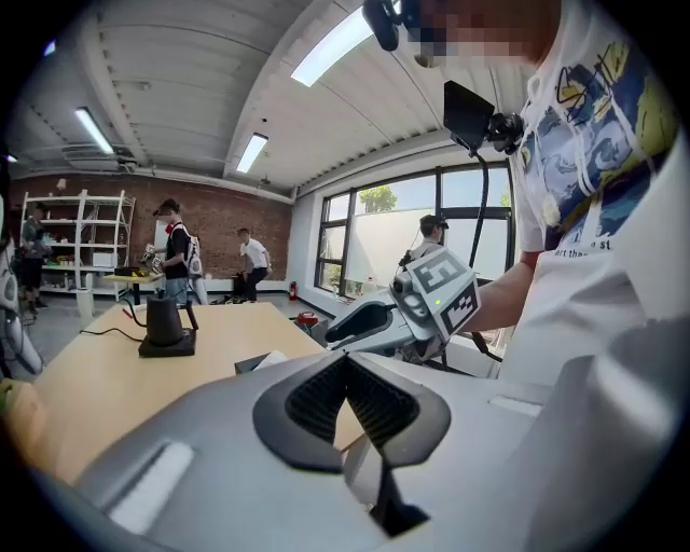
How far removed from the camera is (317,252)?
147.27 inches

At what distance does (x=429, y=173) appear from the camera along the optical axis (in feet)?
6.46

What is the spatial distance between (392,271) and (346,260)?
1005 mm

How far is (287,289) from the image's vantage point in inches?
169.46

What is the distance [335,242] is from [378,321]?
3298 millimetres

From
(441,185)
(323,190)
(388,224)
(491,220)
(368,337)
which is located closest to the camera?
(368,337)

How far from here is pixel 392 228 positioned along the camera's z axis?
2449 millimetres

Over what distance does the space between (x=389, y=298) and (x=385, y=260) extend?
2.40 meters

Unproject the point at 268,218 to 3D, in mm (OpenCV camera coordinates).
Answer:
(-1909, -1395, 3810)

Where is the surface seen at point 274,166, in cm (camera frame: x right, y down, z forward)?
(-139.6, -213.9, 277.2)

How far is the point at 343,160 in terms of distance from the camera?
2529mm

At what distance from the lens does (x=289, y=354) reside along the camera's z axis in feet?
1.78

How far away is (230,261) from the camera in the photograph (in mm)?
3338

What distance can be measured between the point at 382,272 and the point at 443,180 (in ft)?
5.40

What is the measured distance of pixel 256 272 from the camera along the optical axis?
2.72 meters

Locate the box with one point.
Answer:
(259, 362)

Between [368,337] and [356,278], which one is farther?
[356,278]

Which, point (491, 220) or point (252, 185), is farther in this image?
point (252, 185)
